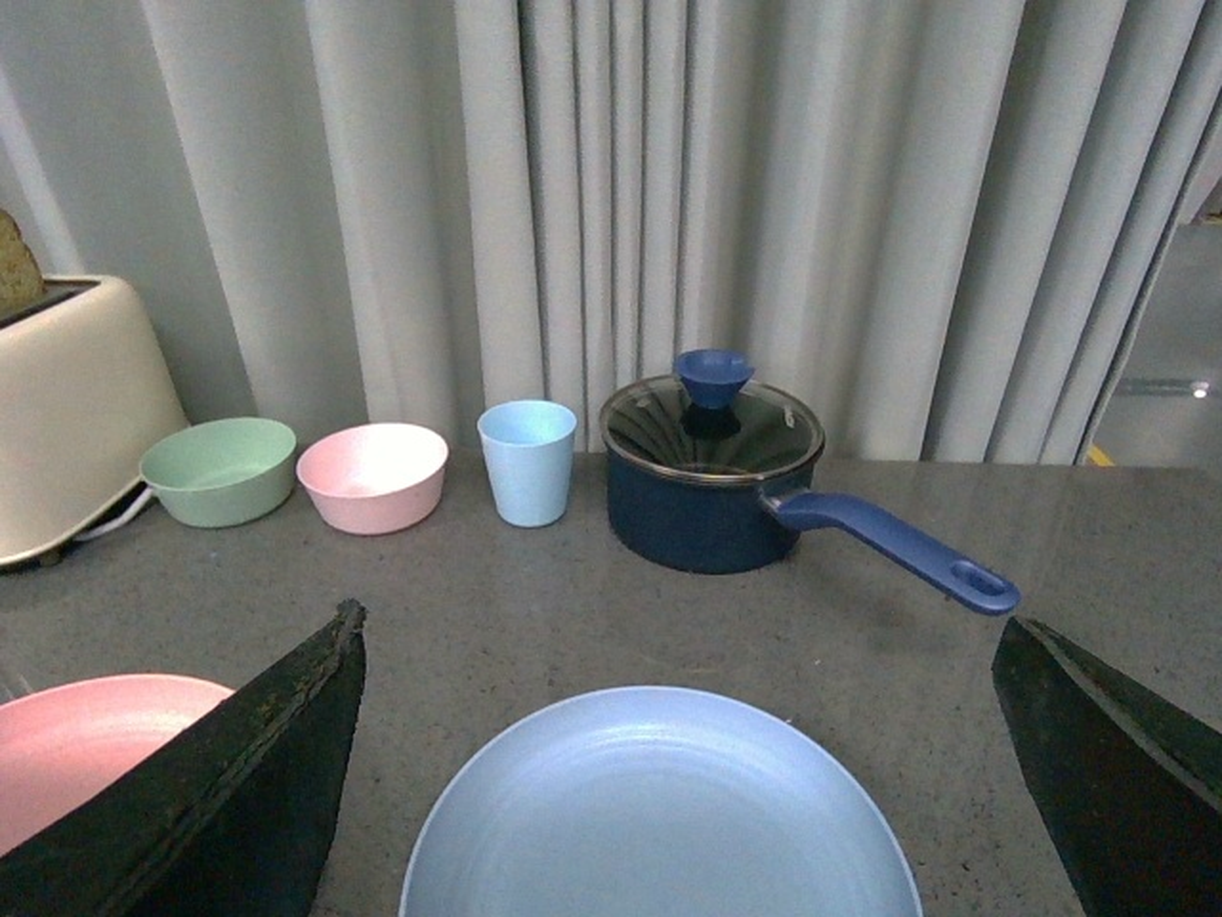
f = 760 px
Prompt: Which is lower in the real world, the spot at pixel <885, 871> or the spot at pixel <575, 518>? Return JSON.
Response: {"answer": "spot at pixel <575, 518>"}

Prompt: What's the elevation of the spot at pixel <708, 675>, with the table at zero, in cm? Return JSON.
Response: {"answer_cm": 0.0}

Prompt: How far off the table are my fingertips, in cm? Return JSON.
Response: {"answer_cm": 27.3}

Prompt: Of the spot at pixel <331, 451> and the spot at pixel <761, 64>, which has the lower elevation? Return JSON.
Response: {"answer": "spot at pixel <331, 451>"}

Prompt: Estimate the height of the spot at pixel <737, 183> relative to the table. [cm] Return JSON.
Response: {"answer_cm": 23.7}

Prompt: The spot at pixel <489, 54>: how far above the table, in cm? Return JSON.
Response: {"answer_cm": 32.6}

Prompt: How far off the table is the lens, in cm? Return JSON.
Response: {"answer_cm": 34.3}

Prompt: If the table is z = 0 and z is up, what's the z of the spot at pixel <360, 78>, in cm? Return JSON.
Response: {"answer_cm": 31.0}

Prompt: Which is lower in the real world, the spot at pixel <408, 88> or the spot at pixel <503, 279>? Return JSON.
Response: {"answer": "spot at pixel <503, 279>"}

